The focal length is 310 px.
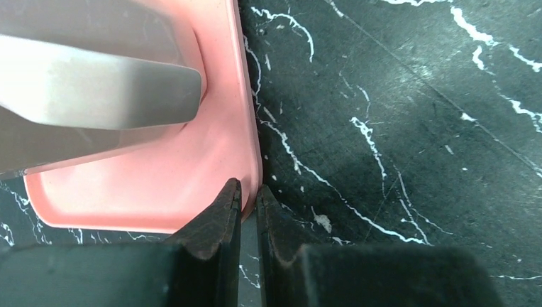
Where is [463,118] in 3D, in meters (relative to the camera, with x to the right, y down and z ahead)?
(0.068, -0.012, 0.111)

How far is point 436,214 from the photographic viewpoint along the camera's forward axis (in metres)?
0.119

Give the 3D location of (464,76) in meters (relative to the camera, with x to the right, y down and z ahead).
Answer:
(0.067, -0.027, 0.109)

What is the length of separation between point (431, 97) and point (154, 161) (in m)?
0.142

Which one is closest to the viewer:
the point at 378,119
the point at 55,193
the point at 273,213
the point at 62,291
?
the point at 62,291

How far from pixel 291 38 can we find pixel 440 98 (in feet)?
0.213

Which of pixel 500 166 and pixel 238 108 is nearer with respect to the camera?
pixel 500 166

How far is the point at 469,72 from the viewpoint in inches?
4.28

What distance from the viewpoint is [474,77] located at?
0.108 m

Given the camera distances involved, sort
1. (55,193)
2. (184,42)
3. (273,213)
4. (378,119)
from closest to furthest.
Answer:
(273,213) → (378,119) → (184,42) → (55,193)

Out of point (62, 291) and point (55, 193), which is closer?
point (62, 291)

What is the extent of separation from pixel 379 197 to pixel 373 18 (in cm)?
7.0

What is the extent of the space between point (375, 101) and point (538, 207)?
0.207 feet

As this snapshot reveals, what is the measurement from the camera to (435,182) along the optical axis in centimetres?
11.8

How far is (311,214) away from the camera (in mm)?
142

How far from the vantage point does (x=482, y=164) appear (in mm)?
110

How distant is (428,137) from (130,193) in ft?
0.546

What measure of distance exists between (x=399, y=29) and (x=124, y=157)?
0.164 meters

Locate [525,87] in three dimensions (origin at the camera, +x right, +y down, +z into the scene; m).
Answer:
(0.082, -0.021, 0.103)

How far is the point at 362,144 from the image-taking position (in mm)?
128

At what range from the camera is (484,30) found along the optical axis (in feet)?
0.345

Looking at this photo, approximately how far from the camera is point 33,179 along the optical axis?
235mm

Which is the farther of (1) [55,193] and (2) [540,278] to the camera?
(1) [55,193]
